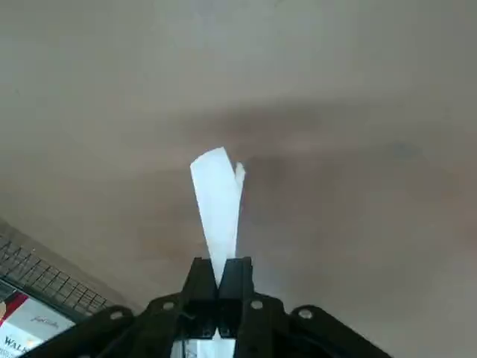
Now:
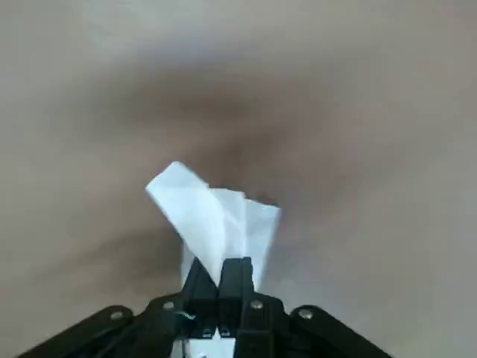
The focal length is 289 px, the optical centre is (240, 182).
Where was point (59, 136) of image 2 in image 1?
[146, 157]
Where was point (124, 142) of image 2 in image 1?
[174, 168]
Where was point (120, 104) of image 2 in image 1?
[177, 151]
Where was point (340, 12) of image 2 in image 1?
[285, 140]
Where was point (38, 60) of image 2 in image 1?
[150, 126]
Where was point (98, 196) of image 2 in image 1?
[153, 188]
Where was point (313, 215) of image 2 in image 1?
[255, 229]
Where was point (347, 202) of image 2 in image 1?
[274, 228]
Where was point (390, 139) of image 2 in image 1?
[302, 202]
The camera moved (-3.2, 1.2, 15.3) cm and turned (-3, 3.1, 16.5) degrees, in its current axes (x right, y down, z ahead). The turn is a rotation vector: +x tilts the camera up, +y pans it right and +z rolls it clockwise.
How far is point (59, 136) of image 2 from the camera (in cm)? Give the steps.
In image 1: (146, 157)
Lens distortion: small
Without the rotation = (146, 157) rotated by (3, -3.1, -16.5) degrees = (123, 172)
Parallax in x = 123 - 59 = 64 px
Pixels from centre = 123 - 240 = -117 px
Depth = (focal length × move right - pixels from centre × move ahead) / parallax = (289 × (-3.2) - (-117) × 15.3) / 64 = (-924.8 - (-1790.1)) / 64 = 865.3 / 64 = 13.5 cm
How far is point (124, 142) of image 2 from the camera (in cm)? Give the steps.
In image 1: (174, 168)
Lens distortion: small
Without the rotation = (174, 168) rotated by (3, -3.1, -16.5) degrees = (154, 175)
Parallax in y = 175 - 142 = 33 px
Pixels from centre = 175 - 182 = -7 px
Depth = (focal length × move down - pixels from centre × move ahead) / parallax = (289 × 1.2 - (-7) × 15.3) / 33 = (346.8 - (-107.1)) / 33 = 453.9 / 33 = 13.8 cm
